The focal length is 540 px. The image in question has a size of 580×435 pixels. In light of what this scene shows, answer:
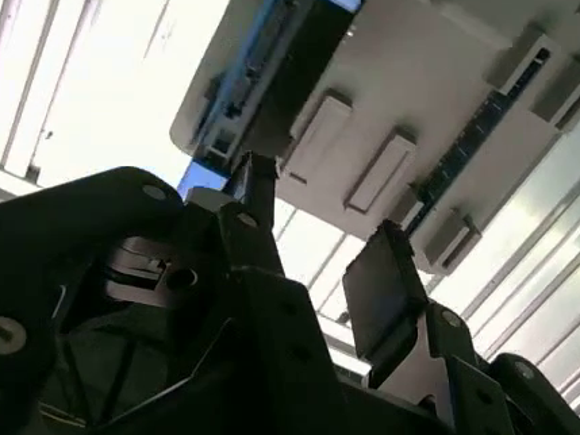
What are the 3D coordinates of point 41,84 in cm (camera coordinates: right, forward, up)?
(-14.9, 32.3, 8.0)

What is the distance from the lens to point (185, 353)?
0.10 metres

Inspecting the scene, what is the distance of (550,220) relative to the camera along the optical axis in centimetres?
37.0

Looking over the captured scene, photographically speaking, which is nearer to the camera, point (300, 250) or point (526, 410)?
point (526, 410)

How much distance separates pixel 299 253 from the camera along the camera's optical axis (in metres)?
0.38

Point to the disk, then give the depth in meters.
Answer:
(283,57), 0.166 meters

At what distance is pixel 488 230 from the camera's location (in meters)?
0.37

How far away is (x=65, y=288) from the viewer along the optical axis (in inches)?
3.43

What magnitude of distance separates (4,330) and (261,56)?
4.87 inches

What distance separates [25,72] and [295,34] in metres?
0.22

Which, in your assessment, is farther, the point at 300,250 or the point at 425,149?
the point at 300,250

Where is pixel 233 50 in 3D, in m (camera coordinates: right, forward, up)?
(-0.033, 0.313, 0.095)

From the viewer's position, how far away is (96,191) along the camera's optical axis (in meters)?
0.10

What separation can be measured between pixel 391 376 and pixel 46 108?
29.1 centimetres

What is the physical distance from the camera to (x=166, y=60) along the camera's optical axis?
12.52 inches

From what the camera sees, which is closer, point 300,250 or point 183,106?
point 183,106

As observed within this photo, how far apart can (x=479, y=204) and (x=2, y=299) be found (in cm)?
33.0

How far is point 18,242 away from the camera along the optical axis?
7.8 cm
